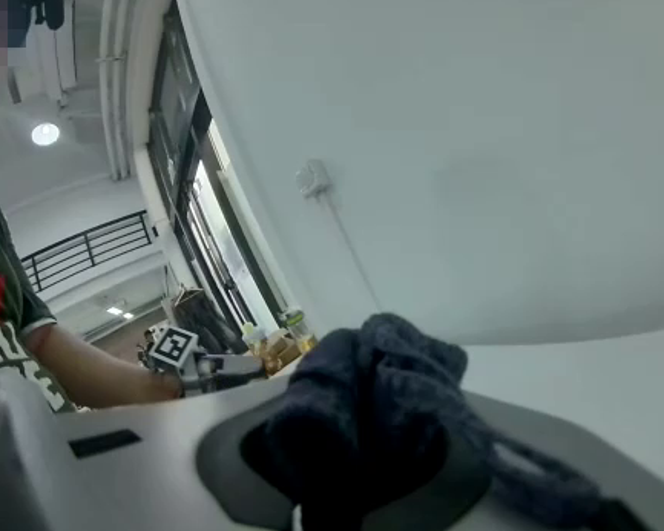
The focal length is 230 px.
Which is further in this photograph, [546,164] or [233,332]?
[233,332]

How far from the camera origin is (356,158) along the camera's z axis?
52.4 cm

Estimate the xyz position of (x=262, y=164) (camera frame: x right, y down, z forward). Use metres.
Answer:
(-0.257, -0.365, 0.791)

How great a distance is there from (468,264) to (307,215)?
0.495m

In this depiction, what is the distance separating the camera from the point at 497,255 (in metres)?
0.380

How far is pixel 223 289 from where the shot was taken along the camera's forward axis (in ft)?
8.574

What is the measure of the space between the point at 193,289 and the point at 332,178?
3233 mm

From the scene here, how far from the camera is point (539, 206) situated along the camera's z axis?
29.6 centimetres

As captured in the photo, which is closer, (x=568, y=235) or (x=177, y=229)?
(x=568, y=235)

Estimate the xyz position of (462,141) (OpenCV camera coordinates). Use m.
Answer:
(0.233, -0.224, 0.346)

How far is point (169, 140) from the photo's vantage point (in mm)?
2758

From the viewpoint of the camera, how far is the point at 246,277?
2.108 meters

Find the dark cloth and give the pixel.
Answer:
[367,421]

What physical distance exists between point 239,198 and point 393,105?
1.618m

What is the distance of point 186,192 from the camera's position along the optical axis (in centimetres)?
254.3

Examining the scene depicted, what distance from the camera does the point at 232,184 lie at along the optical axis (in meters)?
1.775

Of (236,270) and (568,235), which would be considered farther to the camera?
(236,270)

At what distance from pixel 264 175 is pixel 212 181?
130.6 centimetres
